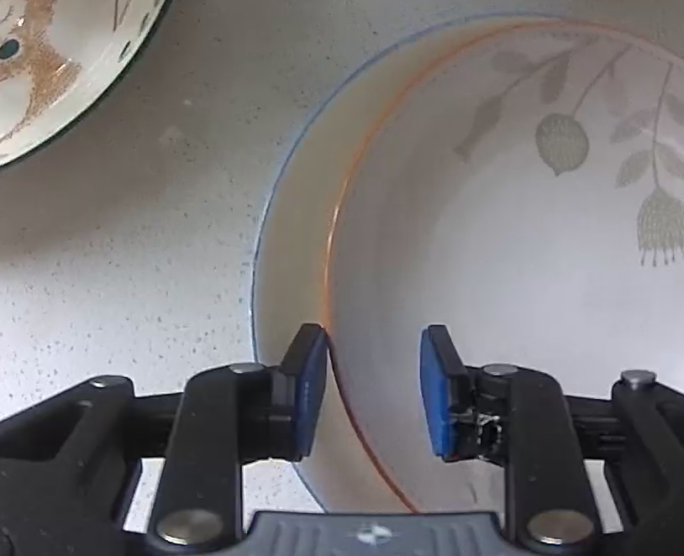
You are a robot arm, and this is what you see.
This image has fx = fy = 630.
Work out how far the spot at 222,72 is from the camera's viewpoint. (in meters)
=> 0.223
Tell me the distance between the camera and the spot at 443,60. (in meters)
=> 0.189
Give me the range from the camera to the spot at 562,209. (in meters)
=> 0.219
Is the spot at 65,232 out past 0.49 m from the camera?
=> Nope
